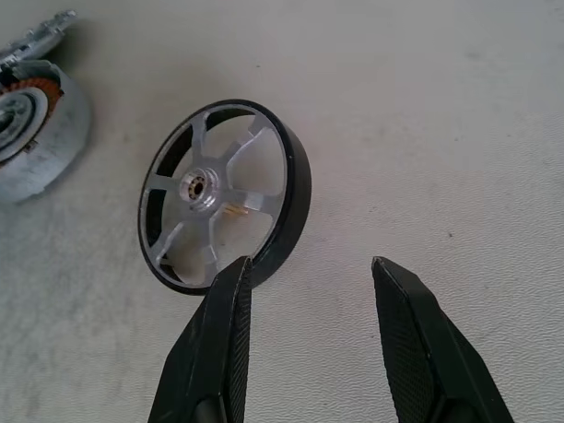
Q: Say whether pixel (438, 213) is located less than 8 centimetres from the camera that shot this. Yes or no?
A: no
